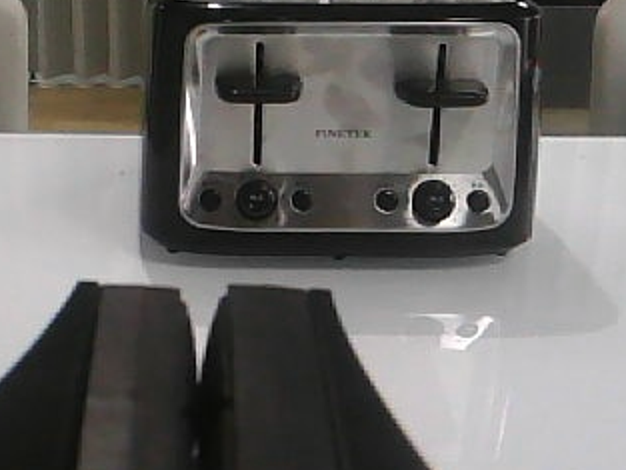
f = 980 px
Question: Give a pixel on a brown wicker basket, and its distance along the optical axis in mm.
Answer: I can't find the brown wicker basket in this picture.

